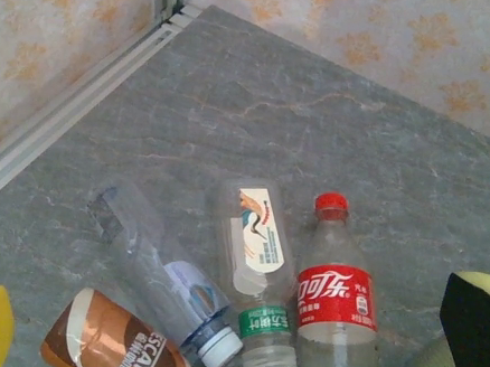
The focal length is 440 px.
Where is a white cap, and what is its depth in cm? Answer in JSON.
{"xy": [223, 346], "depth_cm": 32.6}
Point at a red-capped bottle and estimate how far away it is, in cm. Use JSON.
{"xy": [335, 295], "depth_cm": 34.2}
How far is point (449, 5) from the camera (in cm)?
48.6
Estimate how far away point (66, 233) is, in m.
0.409
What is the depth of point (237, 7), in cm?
64.1
